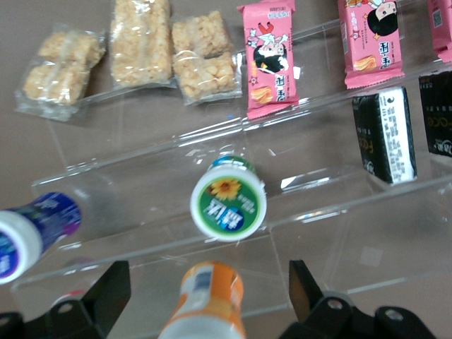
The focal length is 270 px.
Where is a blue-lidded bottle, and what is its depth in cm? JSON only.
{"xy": [32, 226], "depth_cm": 22.2}
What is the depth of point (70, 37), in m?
0.32
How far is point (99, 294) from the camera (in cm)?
10.8
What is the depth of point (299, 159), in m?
0.35
